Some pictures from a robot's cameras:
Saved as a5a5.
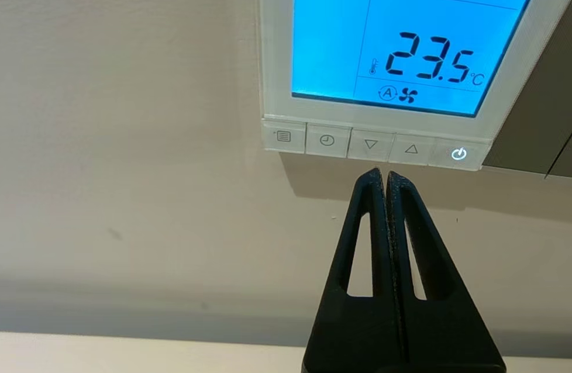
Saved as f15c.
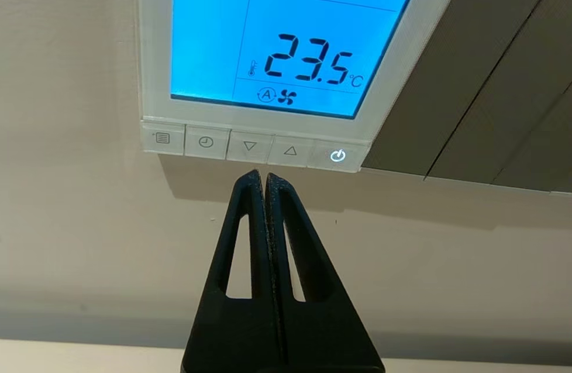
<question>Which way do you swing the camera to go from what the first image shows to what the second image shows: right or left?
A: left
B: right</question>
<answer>B</answer>
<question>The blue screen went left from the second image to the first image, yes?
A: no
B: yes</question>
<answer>A</answer>
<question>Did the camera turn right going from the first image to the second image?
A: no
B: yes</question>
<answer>B</answer>
